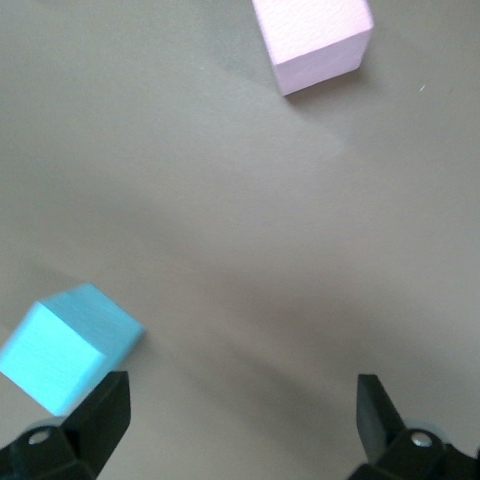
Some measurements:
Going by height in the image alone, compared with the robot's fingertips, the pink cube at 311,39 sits higher.
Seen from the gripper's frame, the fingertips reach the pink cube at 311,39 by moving 3 cm to the right, 17 cm up and 8 cm forward.
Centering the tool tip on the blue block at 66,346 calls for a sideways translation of 13 cm to the left.
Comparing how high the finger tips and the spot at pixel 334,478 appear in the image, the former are higher.
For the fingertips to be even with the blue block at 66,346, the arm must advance 10 cm.
